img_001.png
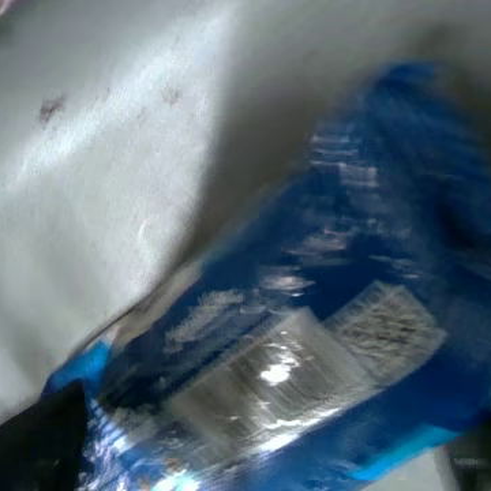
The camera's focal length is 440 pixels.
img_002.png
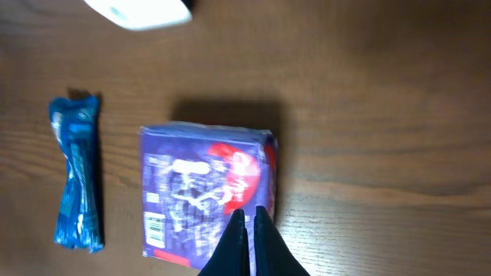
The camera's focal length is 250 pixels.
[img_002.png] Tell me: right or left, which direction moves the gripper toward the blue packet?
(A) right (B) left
(B) left
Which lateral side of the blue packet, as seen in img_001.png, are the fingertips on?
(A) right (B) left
(B) left
